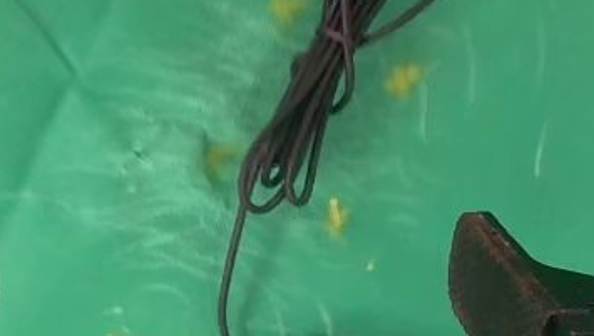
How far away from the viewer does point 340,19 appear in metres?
0.277

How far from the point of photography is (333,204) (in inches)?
11.76

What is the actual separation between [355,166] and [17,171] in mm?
131

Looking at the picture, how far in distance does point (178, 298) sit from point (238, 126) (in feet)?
0.235

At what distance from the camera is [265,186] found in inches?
11.19

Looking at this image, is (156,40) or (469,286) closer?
(469,286)

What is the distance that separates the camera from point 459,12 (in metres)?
0.301

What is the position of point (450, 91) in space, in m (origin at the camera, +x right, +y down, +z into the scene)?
(0.059, -0.030, 0.307)

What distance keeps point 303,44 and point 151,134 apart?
6.6cm

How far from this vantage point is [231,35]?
0.882 ft

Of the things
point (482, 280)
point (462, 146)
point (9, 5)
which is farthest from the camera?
point (462, 146)

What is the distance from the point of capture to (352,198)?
0.301m

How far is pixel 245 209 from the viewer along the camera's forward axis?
283 mm

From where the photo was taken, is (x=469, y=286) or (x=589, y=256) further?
(x=589, y=256)

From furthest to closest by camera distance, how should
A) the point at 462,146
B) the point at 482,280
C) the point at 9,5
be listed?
the point at 462,146
the point at 9,5
the point at 482,280

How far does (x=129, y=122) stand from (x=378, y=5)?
0.330 ft

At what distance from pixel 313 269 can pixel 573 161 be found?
0.123 metres

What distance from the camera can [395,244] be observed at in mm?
313

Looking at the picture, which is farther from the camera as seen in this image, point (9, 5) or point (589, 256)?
point (589, 256)

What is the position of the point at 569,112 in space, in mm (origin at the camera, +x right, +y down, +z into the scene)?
(112, -23, 329)

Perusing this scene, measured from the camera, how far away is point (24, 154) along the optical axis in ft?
0.819

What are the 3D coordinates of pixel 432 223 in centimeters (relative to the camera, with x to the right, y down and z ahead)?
(5.5, 2.3, 31.6)

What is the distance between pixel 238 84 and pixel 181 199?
48mm
